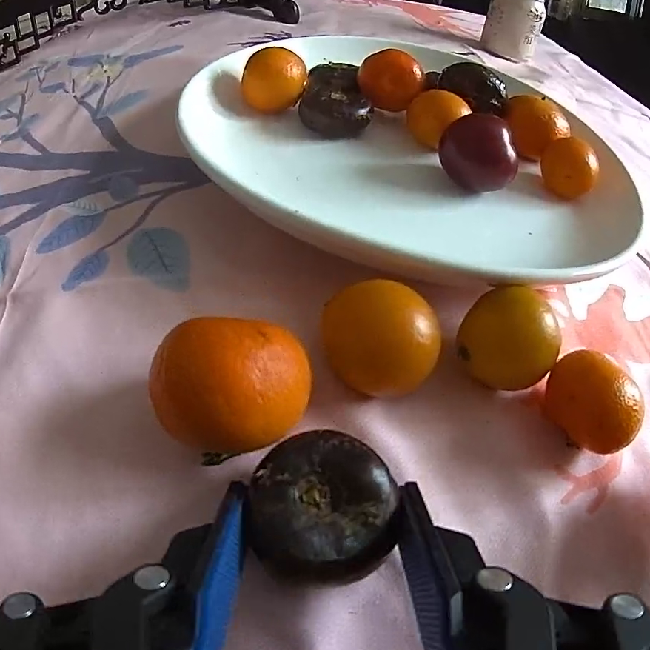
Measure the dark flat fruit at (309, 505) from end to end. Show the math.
Real span: about 3.7 cm
Endpoints: (249, 505), (397, 505)
Apparent span = 397 - 249 = 148 px
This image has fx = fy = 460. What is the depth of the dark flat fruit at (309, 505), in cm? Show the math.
Distance = focal length * real span / apparent span = 460 * 3.7 / 148 = 11.5 cm
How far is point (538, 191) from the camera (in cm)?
22.0
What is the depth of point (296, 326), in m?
0.16
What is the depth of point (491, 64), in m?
0.36
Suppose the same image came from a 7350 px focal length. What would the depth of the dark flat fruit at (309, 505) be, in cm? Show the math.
Distance = focal length * real span / apparent span = 7350 * 3.7 / 148 = 183.8 cm
